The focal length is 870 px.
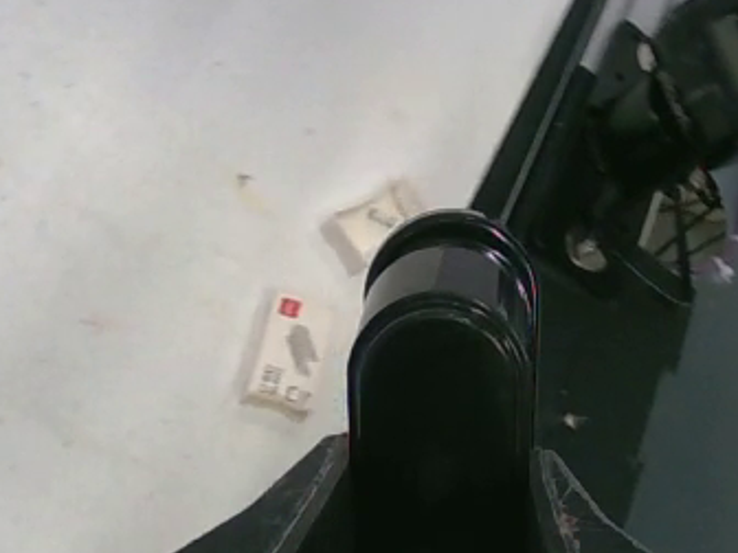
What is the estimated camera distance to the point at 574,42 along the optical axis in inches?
22.13

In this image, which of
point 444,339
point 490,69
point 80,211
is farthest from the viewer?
point 490,69

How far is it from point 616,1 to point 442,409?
539 millimetres

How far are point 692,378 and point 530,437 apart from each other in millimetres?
433

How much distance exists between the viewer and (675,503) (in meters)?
0.483

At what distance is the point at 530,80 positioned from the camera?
0.536 meters

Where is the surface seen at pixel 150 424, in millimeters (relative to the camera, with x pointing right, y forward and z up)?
(-92, 374, -63)

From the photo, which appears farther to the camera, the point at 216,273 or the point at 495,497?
the point at 216,273

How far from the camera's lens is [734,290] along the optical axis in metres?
0.563

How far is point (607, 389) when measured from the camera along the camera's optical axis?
48.5cm

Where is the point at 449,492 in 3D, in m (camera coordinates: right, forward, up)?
(0.011, 0.113, -0.029)

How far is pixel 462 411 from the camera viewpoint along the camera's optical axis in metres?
0.126

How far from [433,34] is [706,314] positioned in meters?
0.246

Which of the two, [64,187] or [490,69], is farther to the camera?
[490,69]

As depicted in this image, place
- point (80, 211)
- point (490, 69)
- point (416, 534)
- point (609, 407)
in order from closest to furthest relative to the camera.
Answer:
1. point (416, 534)
2. point (80, 211)
3. point (609, 407)
4. point (490, 69)

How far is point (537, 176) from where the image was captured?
510mm

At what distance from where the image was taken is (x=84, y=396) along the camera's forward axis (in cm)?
36.7

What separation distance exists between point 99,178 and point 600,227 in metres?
0.278

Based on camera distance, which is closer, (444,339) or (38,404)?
(444,339)

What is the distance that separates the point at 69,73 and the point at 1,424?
0.526 feet

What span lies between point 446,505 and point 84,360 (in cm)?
29.3

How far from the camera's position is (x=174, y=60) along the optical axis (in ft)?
1.432

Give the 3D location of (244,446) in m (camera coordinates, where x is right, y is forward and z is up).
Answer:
(-0.054, 0.387, -0.076)
